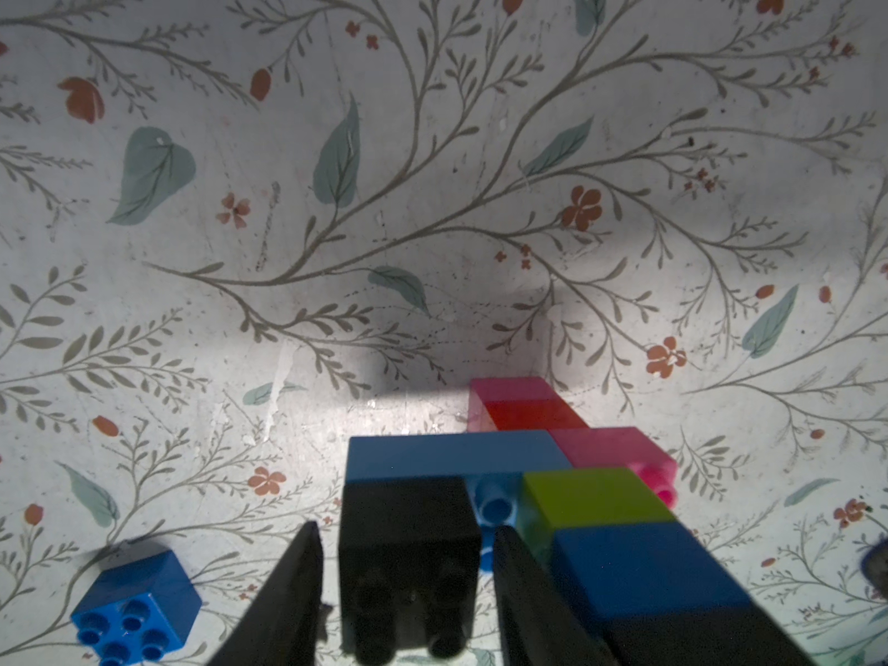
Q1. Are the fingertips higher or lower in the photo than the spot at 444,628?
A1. higher

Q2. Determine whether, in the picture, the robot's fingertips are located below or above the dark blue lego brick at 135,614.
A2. above

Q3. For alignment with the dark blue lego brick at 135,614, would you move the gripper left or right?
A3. left

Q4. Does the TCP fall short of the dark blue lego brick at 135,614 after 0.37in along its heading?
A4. yes

